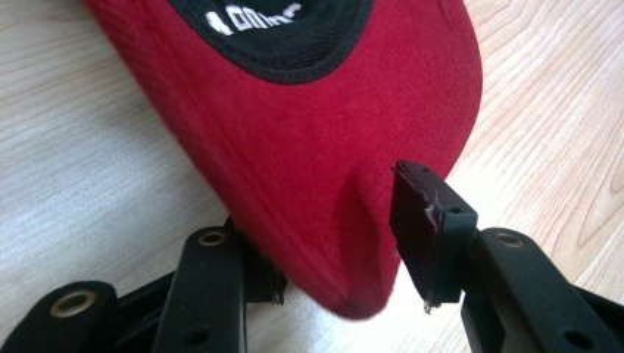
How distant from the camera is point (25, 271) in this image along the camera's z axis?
0.100 m

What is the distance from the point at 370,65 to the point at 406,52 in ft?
0.086

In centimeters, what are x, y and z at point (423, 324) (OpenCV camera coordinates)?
(4.6, 6.1, 13.2)

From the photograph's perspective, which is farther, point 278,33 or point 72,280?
point 278,33

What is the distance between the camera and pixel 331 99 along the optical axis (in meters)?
0.142

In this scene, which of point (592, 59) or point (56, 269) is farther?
point (592, 59)

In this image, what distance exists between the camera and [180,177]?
0.121 m

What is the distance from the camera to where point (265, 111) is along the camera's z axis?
0.397ft

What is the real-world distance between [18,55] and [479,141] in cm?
20.4

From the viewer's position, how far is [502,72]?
189 millimetres

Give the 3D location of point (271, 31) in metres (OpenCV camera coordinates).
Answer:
(-0.018, -0.064, 0.140)

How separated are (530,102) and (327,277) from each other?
0.559ft

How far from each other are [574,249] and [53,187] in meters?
0.238

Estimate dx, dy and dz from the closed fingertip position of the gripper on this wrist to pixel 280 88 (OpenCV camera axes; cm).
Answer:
(-2.3, -3.8, 1.8)

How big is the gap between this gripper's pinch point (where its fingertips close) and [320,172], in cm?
1.4

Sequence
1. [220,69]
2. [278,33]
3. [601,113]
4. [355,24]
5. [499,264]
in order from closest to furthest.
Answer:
[499,264], [220,69], [278,33], [355,24], [601,113]

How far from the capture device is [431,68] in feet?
0.570

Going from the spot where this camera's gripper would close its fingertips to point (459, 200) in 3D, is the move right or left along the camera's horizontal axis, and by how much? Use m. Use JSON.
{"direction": "right", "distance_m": 0.026}

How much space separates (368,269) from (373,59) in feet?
0.346

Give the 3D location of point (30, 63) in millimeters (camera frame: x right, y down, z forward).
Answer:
(-103, -41, 116)

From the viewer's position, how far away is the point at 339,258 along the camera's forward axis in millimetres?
112

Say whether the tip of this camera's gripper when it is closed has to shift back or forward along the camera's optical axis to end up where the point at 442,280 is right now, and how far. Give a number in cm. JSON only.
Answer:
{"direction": "back", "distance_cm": 3.4}

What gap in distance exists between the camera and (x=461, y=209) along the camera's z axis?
7.4 cm

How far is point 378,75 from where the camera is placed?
0.161 metres

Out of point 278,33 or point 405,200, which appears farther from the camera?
point 278,33

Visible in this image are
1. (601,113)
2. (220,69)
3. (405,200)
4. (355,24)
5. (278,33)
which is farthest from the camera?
(601,113)

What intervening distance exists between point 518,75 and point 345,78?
11.9cm
